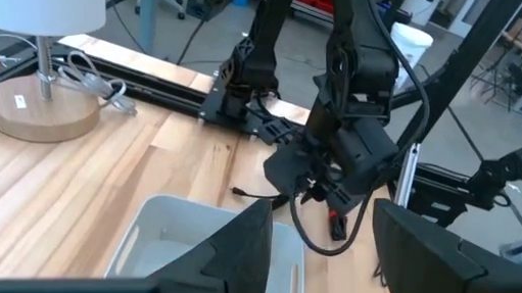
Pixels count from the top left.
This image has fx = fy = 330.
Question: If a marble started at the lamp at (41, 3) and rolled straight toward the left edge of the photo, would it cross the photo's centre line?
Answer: no

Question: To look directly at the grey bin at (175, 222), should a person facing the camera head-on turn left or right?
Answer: right

